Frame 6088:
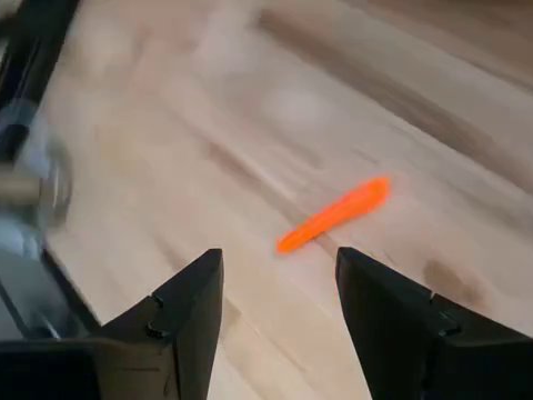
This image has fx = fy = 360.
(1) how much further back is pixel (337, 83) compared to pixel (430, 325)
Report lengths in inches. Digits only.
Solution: 7.1
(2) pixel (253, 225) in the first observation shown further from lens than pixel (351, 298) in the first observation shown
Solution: Yes.
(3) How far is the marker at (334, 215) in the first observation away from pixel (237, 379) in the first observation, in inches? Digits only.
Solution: 6.0
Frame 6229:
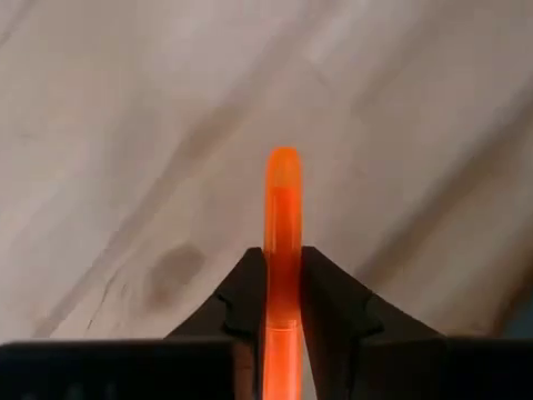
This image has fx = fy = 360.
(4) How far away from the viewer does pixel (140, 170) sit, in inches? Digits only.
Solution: 5.6
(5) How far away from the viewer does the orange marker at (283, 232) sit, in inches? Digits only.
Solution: 3.8
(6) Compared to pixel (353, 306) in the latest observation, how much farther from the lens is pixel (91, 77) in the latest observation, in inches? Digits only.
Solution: 2.5
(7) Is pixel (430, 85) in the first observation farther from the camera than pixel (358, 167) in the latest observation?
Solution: Yes.
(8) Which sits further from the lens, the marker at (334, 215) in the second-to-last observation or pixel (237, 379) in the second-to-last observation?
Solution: pixel (237, 379) in the second-to-last observation
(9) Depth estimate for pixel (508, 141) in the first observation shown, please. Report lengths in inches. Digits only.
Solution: 7.8
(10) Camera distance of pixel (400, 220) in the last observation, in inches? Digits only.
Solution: 6.3
